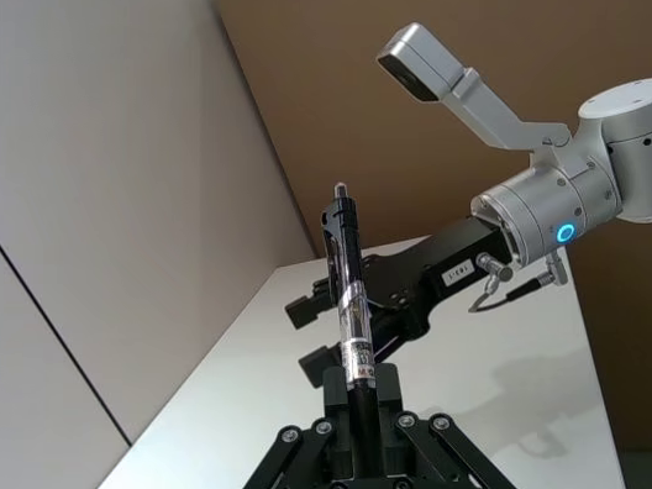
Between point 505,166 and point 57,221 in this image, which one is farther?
point 505,166

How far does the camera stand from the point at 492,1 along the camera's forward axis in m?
0.702

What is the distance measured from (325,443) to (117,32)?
0.695 meters

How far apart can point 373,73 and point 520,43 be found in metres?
0.237

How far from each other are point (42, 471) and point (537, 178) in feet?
1.745

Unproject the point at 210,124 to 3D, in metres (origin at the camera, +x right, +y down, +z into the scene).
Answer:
(-0.198, -0.206, 0.829)

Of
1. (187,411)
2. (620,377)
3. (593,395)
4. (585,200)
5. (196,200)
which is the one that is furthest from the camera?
(620,377)

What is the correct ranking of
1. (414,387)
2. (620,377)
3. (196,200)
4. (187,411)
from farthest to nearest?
1. (620,377)
2. (196,200)
3. (187,411)
4. (414,387)

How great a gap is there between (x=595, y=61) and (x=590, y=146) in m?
0.499

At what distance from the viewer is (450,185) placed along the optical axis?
2.823ft

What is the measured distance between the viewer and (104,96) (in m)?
0.639

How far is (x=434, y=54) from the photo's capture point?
271 mm

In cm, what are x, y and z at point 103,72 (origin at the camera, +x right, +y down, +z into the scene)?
(-29.7, -23.0, 64.2)

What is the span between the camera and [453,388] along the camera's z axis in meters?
0.501

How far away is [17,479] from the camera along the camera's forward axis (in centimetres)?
47.7

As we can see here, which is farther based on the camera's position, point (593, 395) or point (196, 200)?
point (196, 200)

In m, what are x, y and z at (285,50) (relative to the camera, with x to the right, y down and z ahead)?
(-0.071, -0.343, 0.842)

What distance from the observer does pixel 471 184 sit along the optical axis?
33.37 inches

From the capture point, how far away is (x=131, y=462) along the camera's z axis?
55.1cm

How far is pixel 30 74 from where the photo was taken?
551mm

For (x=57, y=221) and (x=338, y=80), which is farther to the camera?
(x=338, y=80)

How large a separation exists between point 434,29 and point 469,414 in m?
0.578

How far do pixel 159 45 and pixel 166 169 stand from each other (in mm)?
202
